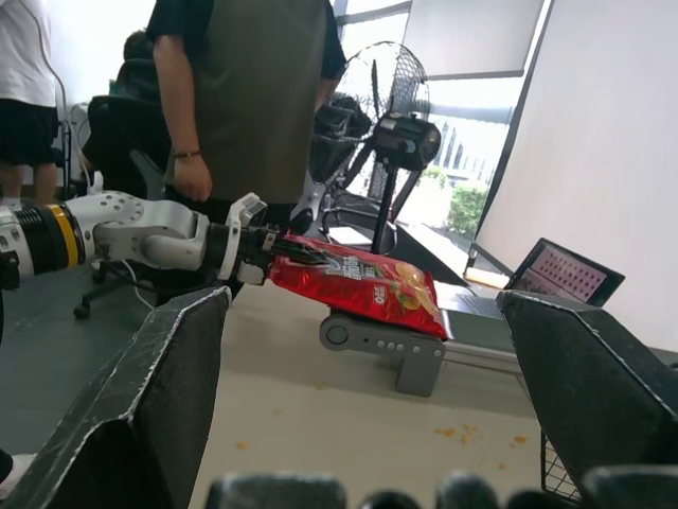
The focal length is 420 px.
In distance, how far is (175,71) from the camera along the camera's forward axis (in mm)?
897

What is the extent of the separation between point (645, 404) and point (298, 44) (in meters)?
1.024

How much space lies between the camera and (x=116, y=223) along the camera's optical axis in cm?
38.4

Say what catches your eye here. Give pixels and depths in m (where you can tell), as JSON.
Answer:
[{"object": "dark apron", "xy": [250, 95], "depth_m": 0.941}, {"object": "floor fan", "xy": [386, 118]}]

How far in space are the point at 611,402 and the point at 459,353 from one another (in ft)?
1.340

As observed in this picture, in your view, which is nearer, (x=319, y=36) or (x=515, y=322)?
(x=515, y=322)

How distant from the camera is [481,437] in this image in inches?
16.50

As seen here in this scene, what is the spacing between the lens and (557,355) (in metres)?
0.081

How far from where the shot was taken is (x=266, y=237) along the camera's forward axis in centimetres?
44.1

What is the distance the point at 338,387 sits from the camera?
448 mm

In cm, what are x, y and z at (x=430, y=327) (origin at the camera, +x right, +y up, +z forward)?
(10.1, -7.9, 45.2)

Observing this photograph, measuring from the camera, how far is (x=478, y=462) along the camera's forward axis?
383mm

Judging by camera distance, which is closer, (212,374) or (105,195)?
(212,374)

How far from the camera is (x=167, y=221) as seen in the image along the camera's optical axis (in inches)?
15.67

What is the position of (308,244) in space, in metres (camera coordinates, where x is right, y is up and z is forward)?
(-0.031, 0.011, 0.484)

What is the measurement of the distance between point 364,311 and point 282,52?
2.395ft

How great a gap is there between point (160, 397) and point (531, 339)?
0.074 metres

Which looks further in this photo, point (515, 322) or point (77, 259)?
point (77, 259)
